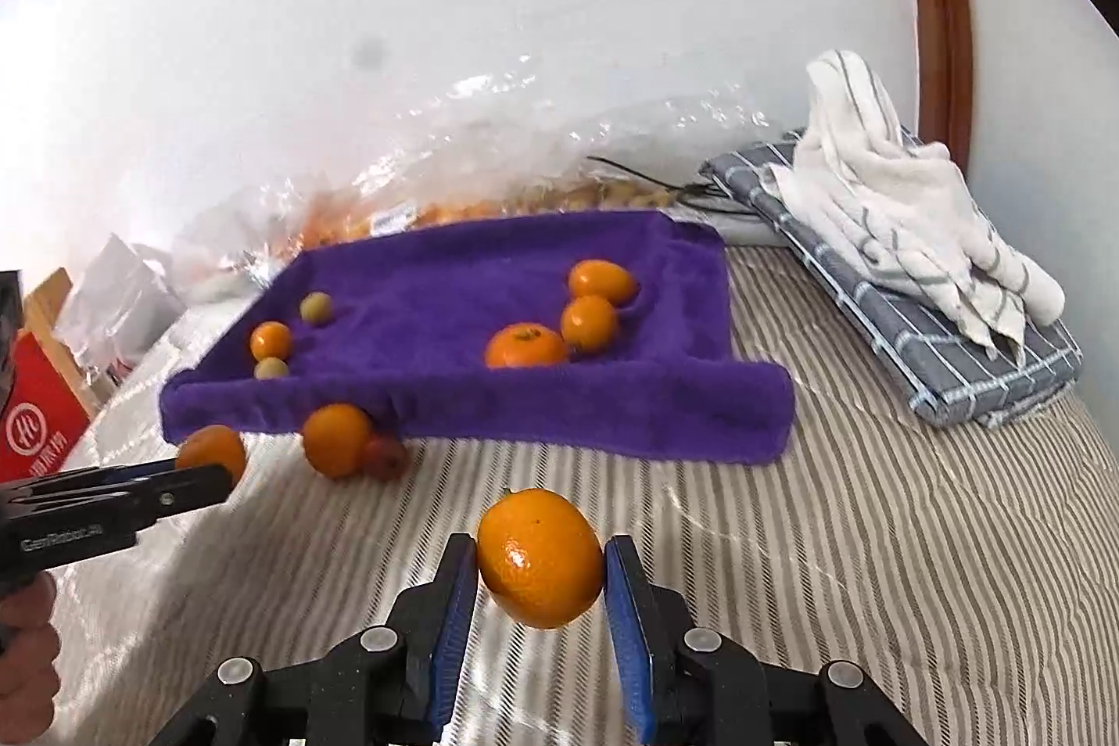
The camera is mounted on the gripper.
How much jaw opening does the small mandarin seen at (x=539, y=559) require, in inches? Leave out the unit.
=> 1.1
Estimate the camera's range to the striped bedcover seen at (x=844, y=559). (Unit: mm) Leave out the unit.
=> 162
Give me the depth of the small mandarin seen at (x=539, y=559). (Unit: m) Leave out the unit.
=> 0.106
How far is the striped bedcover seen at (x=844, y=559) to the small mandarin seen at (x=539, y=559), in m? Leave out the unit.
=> 0.137
